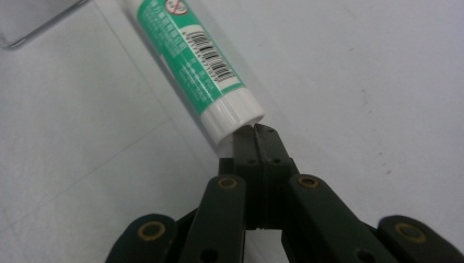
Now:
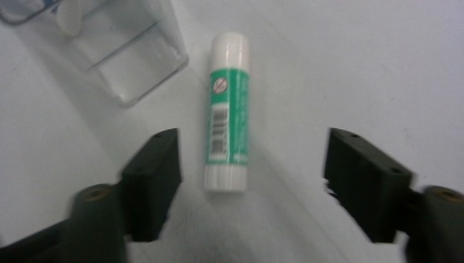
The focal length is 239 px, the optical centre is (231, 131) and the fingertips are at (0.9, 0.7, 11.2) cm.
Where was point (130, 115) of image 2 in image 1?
[16, 60]
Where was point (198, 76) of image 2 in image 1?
[104, 14]
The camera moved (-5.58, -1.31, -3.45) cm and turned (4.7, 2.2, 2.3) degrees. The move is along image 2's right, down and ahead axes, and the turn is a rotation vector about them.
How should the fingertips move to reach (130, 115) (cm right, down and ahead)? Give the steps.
Same point in image 1: (16, 60)
Lens distortion: small
Without the rotation = (16, 60) rotated by (-4.7, -2.2, -2.3) degrees = (1, 88)
Shift in x = 1 - 130 = -129 px
Pixels from centre = 1 - 231 = -230 px
Depth = (focal length * move right - pixels from centre * move ahead) / shift = (239 * (-5.58) - (-230) * (-3.45)) / (-129) = (-1333.62 - 793.5) / (-129) = -2127.12 / (-129) = 16.5 cm
Right of the camera = (x - centre x) * depth / focal length = (130 - 231) * 16.5 / 239 = -7.0 cm
Down from the camera = (y - centre y) * depth / focal length = (115 - 131) * 16.5 / 239 = -1.1 cm
Offset = (right, down, depth) - fingertips = (-7.0, -1.1, 16.5) - (0.9, 0.7, 11.2) = (-7.9, -1.8, 5.3) cm
Is that point where the fingertips would close? no
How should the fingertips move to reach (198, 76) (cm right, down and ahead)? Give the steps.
Same point in image 1: (104, 14)
Lens distortion: small
Without the rotation = (104, 14) rotated by (-4.7, -2.2, -2.3) degrees = (93, 40)
Shift in x = 93 - 198 = -105 px
Pixels from centre = 93 - 231 = -138 px
Depth = (focal length * move right - pixels from centre * move ahead) / shift = (239 * (-5.58) - (-138) * (-3.45)) / (-105) = (-1333.62 - 476.1) / (-105) = -1809.72 / (-105) = 17.2 cm
Right of the camera = (x - centre x) * depth / focal length = (198 - 231) * 17.2 / 239 = -2.4 cm
Down from the camera = (y - centre y) * depth / focal length = (76 - 131) * 17.2 / 239 = -4.0 cm
Offset = (right, down, depth) - fingertips = (-2.4, -4.0, 17.2) - (0.9, 0.7, 11.2) = (-3.3, -4.7, 6.0) cm
Is that point where the fingertips would close? no
